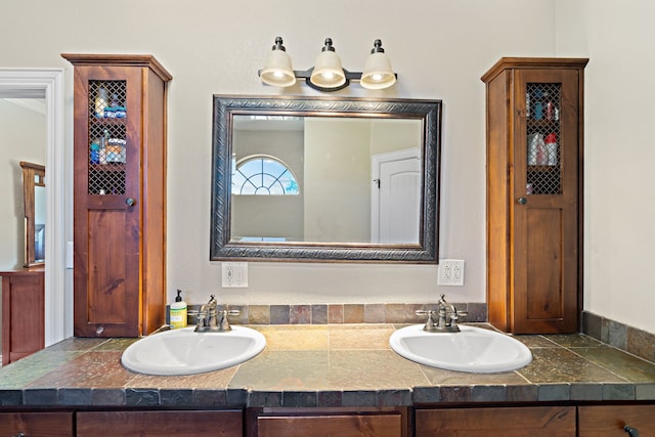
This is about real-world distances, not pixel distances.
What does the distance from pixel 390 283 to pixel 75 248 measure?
4.57 feet

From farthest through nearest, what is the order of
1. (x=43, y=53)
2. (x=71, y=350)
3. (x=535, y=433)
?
(x=43, y=53), (x=71, y=350), (x=535, y=433)

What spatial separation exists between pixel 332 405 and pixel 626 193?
133 centimetres

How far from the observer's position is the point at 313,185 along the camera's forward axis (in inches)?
62.4

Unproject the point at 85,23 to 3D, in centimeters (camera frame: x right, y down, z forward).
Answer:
(-115, -93, 154)

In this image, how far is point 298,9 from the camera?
1575 mm

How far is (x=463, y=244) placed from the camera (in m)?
1.59

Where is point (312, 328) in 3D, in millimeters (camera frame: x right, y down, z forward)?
(-69, 508, 1503)

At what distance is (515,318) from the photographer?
1.40 metres

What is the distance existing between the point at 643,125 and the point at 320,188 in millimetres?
1258

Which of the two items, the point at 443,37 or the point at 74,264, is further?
the point at 443,37

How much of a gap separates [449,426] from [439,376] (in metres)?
0.14

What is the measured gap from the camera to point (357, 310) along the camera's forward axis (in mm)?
1553

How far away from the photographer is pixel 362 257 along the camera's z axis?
1572mm

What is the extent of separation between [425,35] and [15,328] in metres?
3.82

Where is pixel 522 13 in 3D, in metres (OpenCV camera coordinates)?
(0.97, -1.01, 1.61)

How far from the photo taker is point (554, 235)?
4.65 feet

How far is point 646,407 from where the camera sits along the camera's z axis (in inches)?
40.3

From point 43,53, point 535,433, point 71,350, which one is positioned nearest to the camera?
point 535,433

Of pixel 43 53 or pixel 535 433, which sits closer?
pixel 535 433

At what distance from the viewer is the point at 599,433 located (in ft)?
3.35

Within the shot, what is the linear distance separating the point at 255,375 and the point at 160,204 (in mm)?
915

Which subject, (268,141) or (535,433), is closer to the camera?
(535,433)
